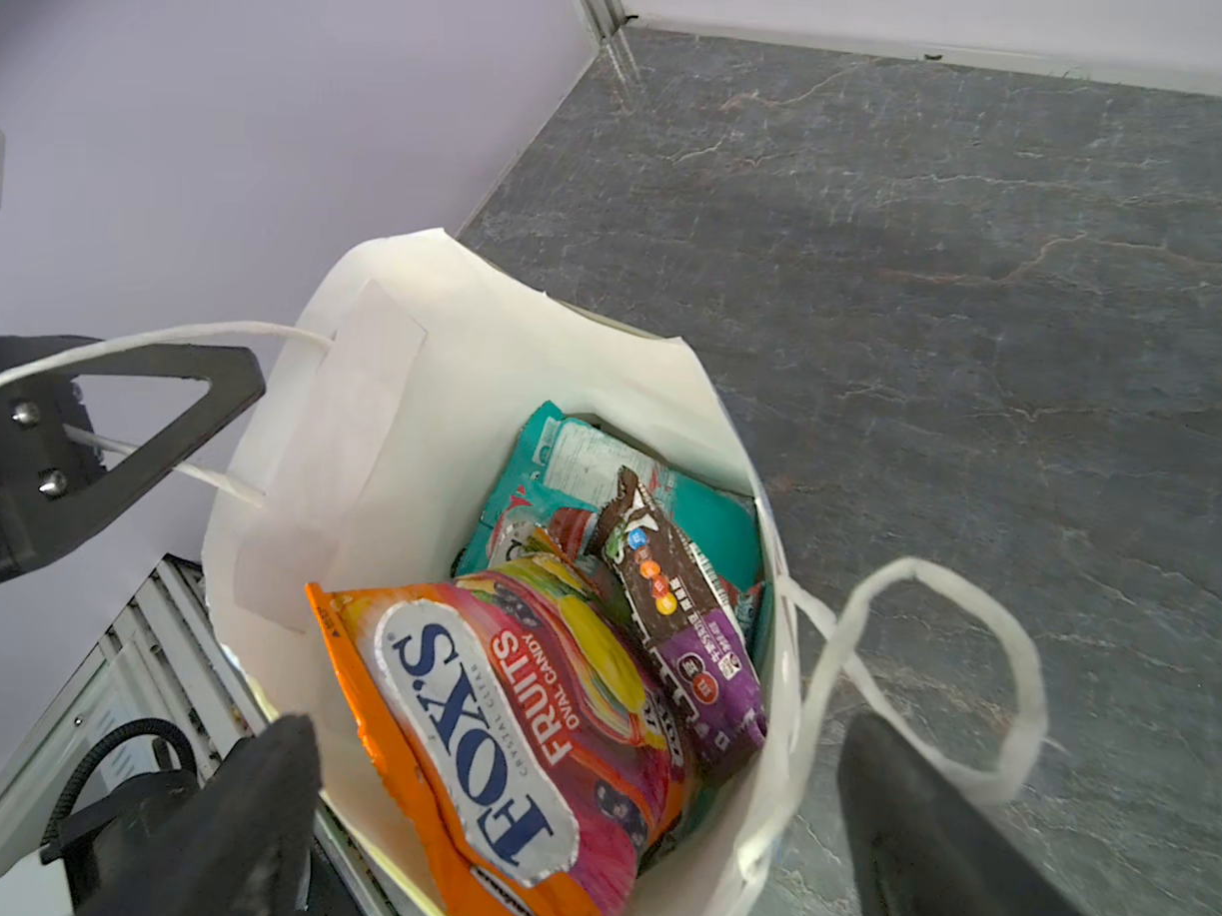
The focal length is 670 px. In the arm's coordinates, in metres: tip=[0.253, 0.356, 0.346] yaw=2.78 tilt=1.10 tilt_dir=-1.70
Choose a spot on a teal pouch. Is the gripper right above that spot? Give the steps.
Teal pouch: at (573, 468)
Going straight down, the gripper lands at: (837, 832)
Gap right in the image ≈ -0.083 m
Gap up in the image ≈ 0.141 m
Image right, in the arm's axes = (cos(yaw), sin(yaw)) = (cos(2.78), sin(2.78)) = (-0.935, 0.354)
Image up, in the arm's axes = (-sin(yaw), cos(yaw)) = (-0.354, -0.935)
Move = gap right × image right + gap up × image up = -0.083 × (-0.935, 0.354) + 0.141 × (-0.354, -0.935) = (0.028, -0.161) m
Target = tip + move = (0.253, 0.356) + (0.028, -0.161) = (0.281, 0.195) m
Distance to move = √(0.028² + (-0.161)²) = 0.163 m
Lined up (within 0.02 m)? 0.163 ≥ 0.02, so no
